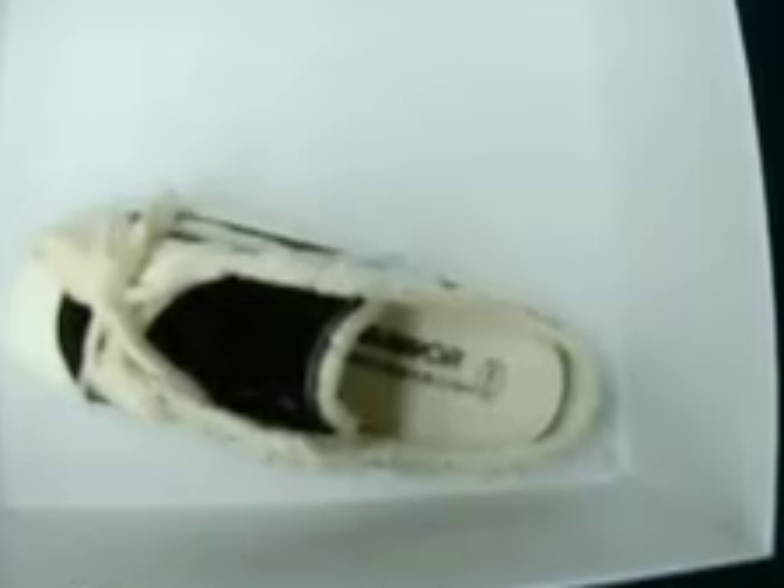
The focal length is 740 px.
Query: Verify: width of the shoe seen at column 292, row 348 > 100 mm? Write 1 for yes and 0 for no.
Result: 0
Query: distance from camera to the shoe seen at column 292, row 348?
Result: I'd estimate 275 mm.
